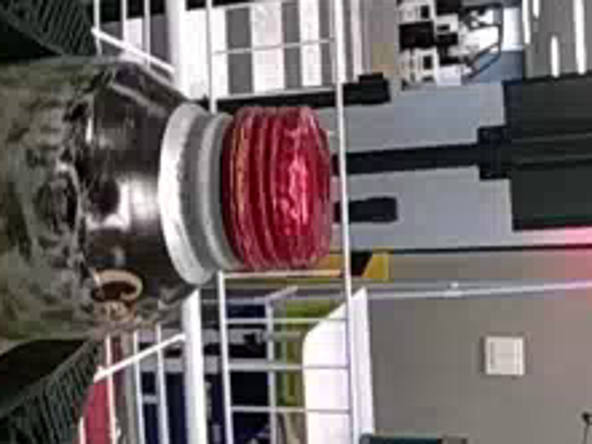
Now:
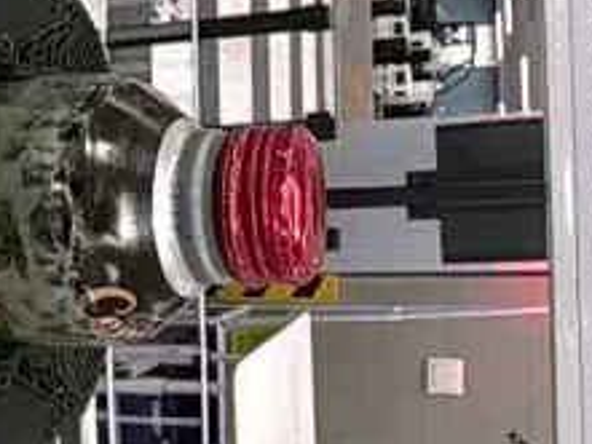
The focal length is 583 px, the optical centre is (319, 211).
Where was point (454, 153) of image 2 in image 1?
[525, 108]
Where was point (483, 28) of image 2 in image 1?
[510, 10]
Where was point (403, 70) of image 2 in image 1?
[430, 55]
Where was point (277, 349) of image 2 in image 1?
[334, 325]
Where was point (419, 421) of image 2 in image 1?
[477, 403]
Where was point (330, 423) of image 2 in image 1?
[386, 407]
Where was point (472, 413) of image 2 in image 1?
[535, 393]
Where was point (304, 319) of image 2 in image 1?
[360, 296]
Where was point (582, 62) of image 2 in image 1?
out of view
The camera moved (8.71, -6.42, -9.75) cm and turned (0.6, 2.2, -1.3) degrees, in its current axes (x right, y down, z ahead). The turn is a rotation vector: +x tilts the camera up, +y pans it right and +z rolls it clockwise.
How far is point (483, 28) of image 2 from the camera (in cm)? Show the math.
Same point in image 1: (510, 10)
Lens distortion: small
Corrected for the turn = (510, 10) rotated by (-0.6, -2.2, 1.3) degrees = (489, 23)
Parallax in x = 489 - 483 = 6 px, too small to triangulate
Depth ~ 804.5 cm
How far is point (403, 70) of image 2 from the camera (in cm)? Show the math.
Same point in image 1: (430, 55)
Lens distortion: small
Corrected for the turn = (430, 55) rotated by (-0.6, -2.2, 1.3) degrees = (410, 65)
Parallax in x = 410 - 403 = 7 px, too small to triangulate
Depth ~ 849.0 cm
